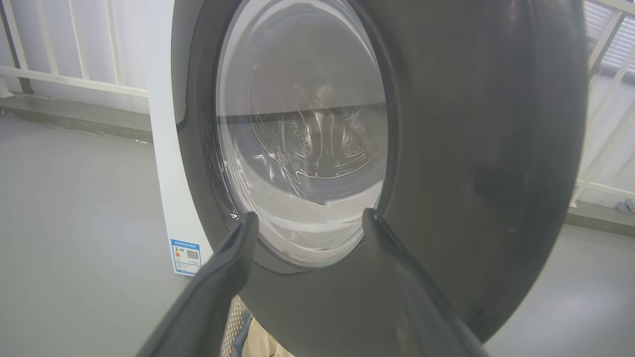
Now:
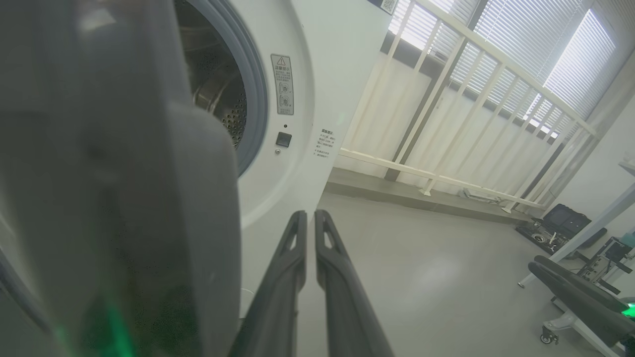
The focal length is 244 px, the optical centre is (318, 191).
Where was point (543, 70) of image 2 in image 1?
out of view
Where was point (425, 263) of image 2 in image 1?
[572, 285]
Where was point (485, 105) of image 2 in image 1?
out of view
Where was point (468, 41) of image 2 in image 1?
[624, 18]
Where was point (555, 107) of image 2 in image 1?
out of view
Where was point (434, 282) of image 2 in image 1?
[586, 309]
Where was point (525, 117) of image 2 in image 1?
out of view
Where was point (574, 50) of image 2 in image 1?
out of view
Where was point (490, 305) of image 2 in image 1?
out of view
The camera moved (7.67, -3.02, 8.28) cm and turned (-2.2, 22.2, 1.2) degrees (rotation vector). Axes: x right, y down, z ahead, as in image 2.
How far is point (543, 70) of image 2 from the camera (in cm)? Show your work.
In image 1: out of view, so can't triangulate
Estimated depth: about 160.9 cm
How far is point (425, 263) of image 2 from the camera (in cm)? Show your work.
In image 1: (572, 285)
Lens distortion: too large to triangulate
Estimated depth: about 114.0 cm
